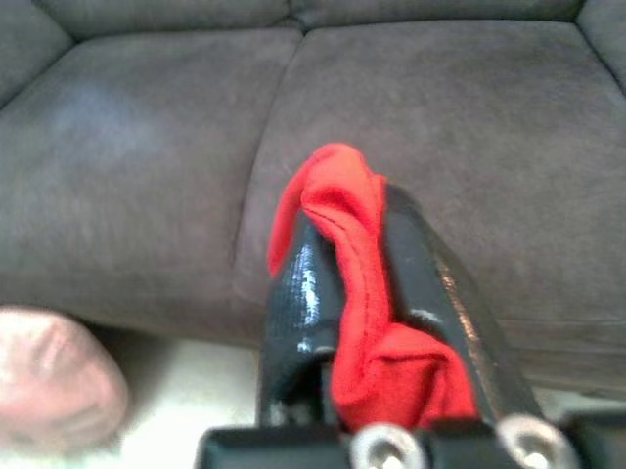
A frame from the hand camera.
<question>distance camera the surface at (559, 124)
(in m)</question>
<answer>Its depth is about 0.444m.</answer>
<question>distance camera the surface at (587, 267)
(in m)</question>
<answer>Its depth is about 0.351m.</answer>
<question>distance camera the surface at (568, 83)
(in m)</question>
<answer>Its depth is about 0.491m.</answer>
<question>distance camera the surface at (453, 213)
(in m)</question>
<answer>Its depth is about 0.386m.</answer>
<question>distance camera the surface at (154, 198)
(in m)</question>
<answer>Its depth is about 0.466m.</answer>
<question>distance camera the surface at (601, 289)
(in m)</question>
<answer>Its depth is about 0.346m.</answer>
